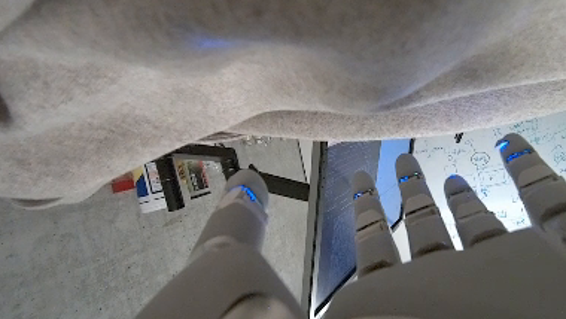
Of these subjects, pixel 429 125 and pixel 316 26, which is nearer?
pixel 316 26

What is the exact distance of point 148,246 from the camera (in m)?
1.360

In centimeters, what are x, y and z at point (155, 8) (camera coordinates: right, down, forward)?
(-3.1, -3.5, 9.1)

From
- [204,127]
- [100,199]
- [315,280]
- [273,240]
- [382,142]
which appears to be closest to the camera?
[204,127]

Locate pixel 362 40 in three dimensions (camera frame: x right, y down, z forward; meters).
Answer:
(0.019, -0.025, 0.074)

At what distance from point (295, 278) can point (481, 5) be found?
2295mm

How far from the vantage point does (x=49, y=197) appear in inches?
10.40

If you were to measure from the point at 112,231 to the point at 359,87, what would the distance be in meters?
1.306

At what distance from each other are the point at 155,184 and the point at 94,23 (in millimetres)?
1090

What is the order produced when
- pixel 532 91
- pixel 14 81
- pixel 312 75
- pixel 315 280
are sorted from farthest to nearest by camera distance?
pixel 315 280 → pixel 532 91 → pixel 14 81 → pixel 312 75

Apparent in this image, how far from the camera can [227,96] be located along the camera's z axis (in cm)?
24.1

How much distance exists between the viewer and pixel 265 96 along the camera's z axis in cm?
22.5

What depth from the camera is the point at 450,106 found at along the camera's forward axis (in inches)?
9.05

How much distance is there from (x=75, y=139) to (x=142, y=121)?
0.040 m

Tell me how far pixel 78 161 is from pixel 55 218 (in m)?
1.025

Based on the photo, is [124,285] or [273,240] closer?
[124,285]

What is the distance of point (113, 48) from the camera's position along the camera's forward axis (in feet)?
0.382

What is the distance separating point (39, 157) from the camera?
0.244m

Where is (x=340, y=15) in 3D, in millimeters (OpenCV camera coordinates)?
(12, -27, 68)

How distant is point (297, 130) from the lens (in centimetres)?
31.6

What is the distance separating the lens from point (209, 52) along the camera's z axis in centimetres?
10.8

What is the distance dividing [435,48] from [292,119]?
230 millimetres

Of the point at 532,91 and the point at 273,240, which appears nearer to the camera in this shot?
the point at 532,91
